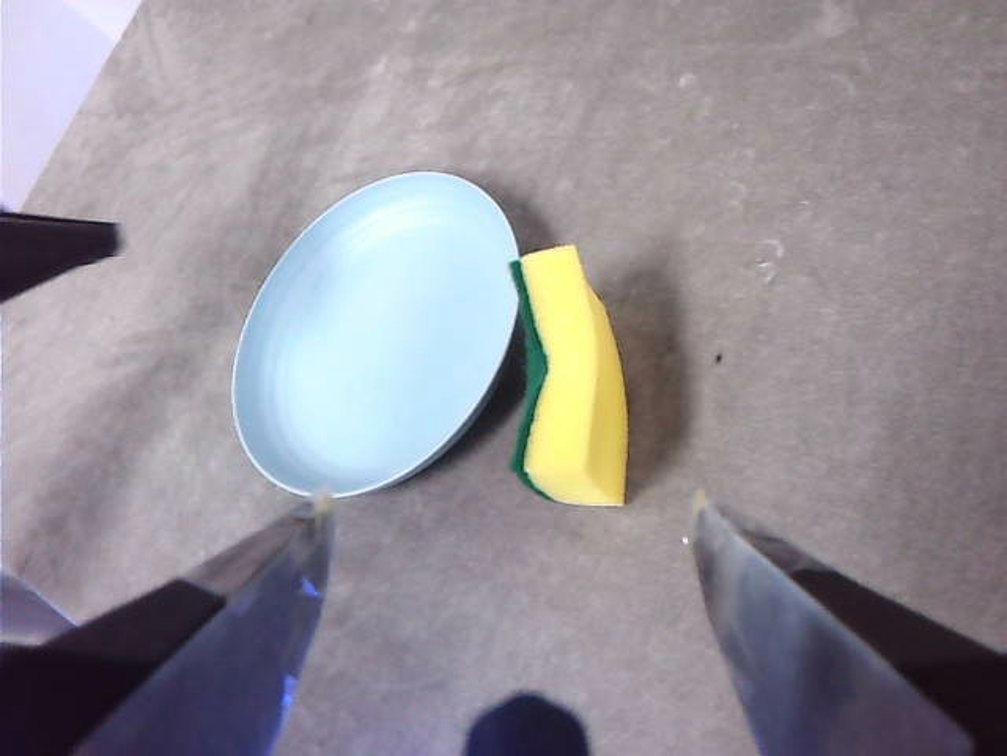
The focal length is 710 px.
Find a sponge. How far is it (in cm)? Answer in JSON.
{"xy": [571, 449], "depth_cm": 27.0}
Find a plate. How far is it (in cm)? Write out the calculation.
Location: (375, 337)
Edge pixels: (298, 493), (456, 176)
Size in the image = √((456 − 298)² + (493 − 176)²) = 354 px
Physical size ≈ 19.9 cm
Depth = focal length × physical size ÷ size in the image = 710 × 19.9 ÷ 354 = 39.9 cm
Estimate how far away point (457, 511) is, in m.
0.359
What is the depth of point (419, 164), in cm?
47.5
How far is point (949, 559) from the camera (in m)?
0.252
